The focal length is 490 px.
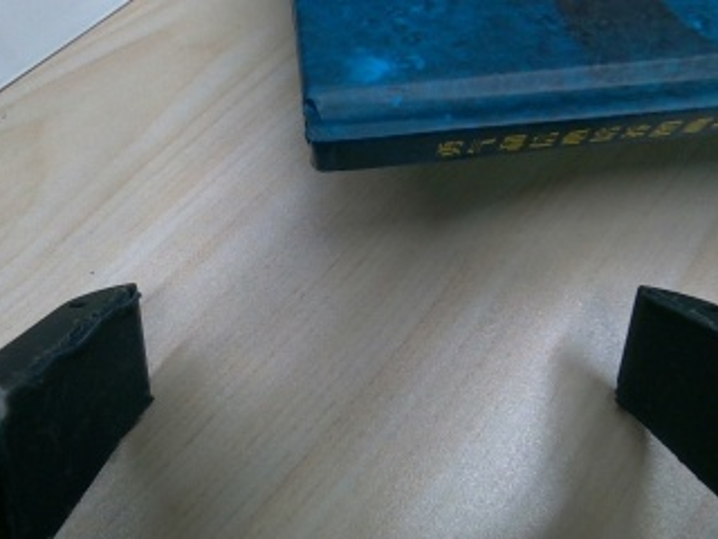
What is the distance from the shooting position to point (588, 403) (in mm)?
97

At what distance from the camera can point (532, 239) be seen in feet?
0.372

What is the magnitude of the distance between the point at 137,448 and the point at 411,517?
0.052m

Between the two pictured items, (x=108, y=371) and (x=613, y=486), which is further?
(x=613, y=486)

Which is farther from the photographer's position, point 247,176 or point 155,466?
point 247,176

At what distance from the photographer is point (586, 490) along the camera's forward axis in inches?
3.53

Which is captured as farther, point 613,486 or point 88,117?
point 88,117

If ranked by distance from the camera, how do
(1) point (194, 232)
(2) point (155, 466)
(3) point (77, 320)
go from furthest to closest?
(1) point (194, 232) → (2) point (155, 466) → (3) point (77, 320)

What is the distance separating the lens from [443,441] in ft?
0.303

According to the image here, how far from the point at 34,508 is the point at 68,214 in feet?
0.247

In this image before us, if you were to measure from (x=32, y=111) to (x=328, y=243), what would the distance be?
89 millimetres

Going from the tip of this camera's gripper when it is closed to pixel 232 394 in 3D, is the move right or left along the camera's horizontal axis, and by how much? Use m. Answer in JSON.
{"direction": "left", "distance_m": 0.030}

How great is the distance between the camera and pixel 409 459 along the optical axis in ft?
0.297

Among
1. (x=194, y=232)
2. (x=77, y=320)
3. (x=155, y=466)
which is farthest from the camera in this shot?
(x=194, y=232)

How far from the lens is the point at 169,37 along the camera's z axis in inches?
5.48

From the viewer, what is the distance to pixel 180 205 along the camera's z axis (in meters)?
0.113

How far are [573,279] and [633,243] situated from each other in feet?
0.060

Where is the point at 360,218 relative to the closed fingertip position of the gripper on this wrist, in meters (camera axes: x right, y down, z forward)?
(-0.005, -0.018, 0.001)

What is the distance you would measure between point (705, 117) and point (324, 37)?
6.9 cm

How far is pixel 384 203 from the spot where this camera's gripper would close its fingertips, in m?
0.022

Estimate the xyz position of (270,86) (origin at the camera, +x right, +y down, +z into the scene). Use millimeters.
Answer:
(-24, -50, 132)

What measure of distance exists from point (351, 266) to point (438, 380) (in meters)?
0.031

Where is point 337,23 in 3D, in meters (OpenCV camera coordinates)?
(-0.004, -0.045, 0.088)

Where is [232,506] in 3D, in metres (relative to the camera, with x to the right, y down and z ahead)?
(-0.023, 0.042, 0.086)

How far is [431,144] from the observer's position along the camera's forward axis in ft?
0.268

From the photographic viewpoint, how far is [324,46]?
8.5 centimetres

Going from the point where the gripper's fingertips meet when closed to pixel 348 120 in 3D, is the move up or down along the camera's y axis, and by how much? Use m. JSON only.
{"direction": "up", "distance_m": 0.031}
